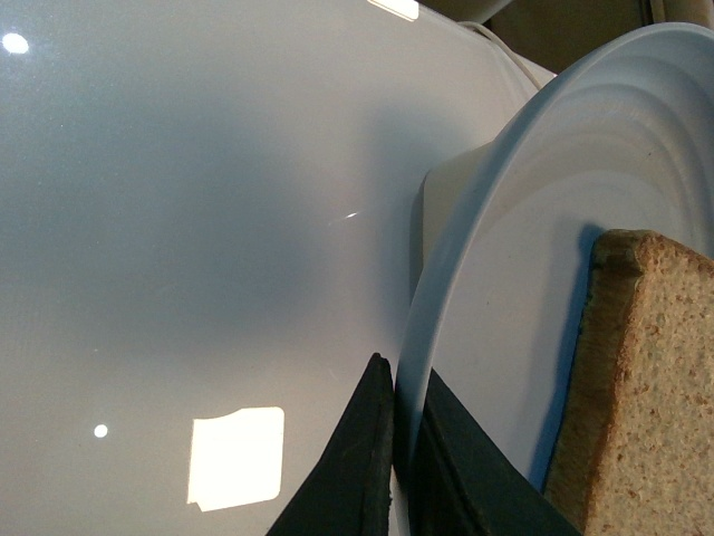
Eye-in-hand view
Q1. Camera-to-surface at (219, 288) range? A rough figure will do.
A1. It's roughly 0.35 m from the lens.

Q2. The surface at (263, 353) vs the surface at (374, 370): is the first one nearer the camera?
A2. no

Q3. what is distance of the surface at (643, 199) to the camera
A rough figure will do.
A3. Approximately 0.16 m.

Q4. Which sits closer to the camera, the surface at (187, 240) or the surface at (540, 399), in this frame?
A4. The surface at (540, 399) is nearer.

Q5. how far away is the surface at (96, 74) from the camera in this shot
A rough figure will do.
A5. I'd estimate 0.32 m.

